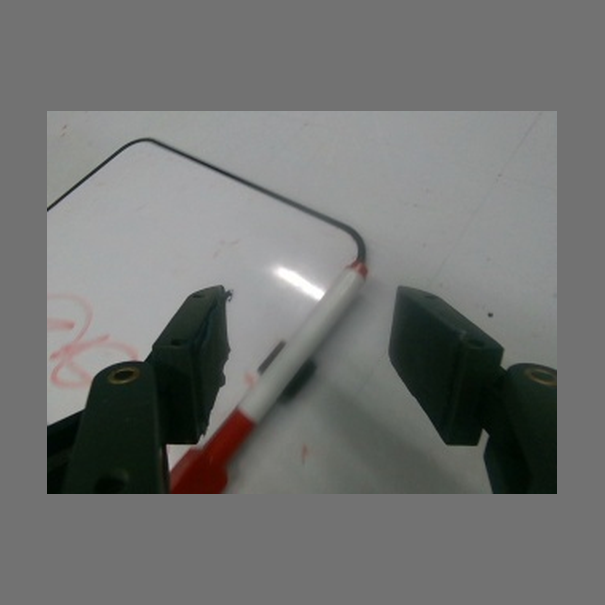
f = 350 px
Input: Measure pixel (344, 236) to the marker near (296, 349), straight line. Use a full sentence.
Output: Taking depth into account, pixel (344, 236) and the marker near (296, 349) are 2.5 in apart.
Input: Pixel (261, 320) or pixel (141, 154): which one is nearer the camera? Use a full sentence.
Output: Weighing pixel (261, 320) against pixel (141, 154) for camera distance, the nearer is pixel (261, 320).
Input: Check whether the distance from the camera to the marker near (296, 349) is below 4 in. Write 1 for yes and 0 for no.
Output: 0
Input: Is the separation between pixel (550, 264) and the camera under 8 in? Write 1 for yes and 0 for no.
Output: 1
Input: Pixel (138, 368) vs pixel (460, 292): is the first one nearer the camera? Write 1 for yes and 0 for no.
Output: 1
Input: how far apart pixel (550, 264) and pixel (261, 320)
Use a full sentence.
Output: The direct distance between pixel (550, 264) and pixel (261, 320) works out to 4.8 in.
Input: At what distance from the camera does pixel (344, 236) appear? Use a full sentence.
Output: The depth of pixel (344, 236) is 6.7 in.
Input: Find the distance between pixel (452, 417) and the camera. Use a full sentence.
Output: Pixel (452, 417) is at a depth of 3.2 in.
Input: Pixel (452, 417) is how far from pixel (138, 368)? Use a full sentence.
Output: The real-world distance between pixel (138, 368) and pixel (452, 417) is approximately 2.8 in.
